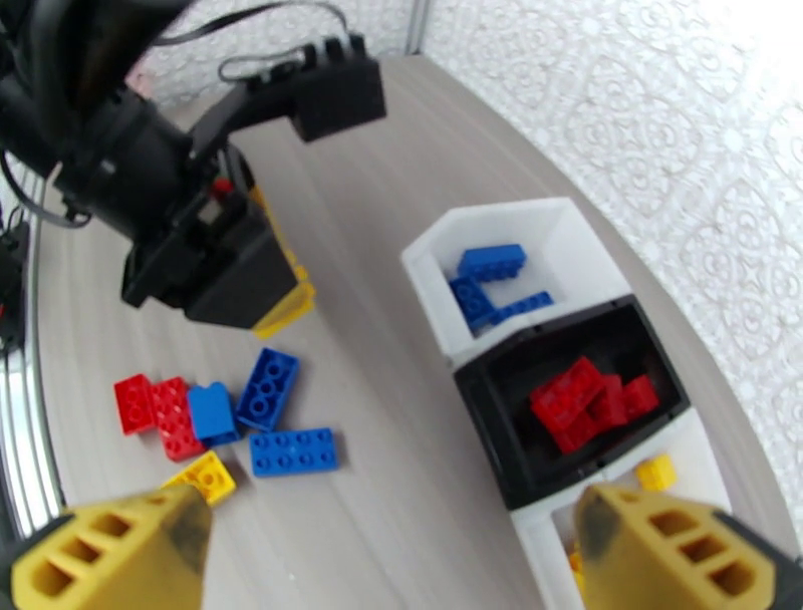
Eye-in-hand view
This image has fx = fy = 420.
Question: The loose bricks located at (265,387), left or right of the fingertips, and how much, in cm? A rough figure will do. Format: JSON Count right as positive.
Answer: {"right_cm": -10}

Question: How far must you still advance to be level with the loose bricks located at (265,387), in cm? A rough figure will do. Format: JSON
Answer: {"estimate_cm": 19}

